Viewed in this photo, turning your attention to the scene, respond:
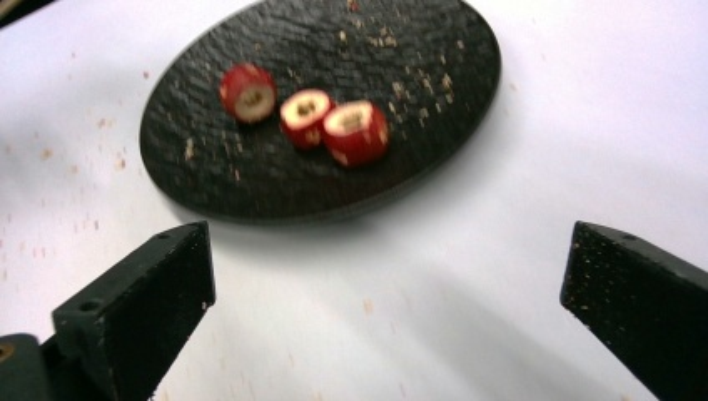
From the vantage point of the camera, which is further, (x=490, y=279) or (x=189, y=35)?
(x=189, y=35)

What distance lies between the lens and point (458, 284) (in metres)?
0.148

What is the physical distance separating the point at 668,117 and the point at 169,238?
8.60 inches

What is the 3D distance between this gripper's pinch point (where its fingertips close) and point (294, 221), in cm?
5.4

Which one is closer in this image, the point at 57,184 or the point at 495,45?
the point at 495,45

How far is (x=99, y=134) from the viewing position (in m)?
0.256

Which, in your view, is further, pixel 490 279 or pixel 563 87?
pixel 563 87

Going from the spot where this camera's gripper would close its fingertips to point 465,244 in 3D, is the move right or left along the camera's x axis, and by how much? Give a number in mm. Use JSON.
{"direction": "right", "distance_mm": 40}

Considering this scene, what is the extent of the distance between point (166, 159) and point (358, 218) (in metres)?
0.110

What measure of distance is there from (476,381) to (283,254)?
3.82 inches

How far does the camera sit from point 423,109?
18.7cm

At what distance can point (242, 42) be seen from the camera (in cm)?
25.4

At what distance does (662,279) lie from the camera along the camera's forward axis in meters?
0.062

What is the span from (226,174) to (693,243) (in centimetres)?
20.5

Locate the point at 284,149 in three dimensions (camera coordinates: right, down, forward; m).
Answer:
(-0.037, -0.028, 0.197)

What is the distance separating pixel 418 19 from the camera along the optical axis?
0.744 feet

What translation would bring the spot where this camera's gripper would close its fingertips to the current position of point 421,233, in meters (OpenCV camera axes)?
(0.022, 0.006, 0.052)

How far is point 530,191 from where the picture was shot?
16.5 cm

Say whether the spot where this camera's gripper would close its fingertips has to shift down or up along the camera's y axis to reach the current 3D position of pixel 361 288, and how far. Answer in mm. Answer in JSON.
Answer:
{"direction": "down", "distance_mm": 29}

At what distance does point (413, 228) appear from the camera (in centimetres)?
16.7

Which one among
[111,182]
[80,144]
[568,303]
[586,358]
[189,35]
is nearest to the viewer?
[568,303]

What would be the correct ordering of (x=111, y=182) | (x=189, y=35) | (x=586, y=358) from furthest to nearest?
(x=189, y=35) → (x=111, y=182) → (x=586, y=358)

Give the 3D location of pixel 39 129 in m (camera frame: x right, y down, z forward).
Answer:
(-0.240, -0.055, 0.275)

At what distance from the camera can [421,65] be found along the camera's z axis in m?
0.207

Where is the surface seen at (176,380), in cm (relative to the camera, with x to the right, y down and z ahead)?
(-7.3, 7.4, 14.9)

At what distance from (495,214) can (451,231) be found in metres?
0.021

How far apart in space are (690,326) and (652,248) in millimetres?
17
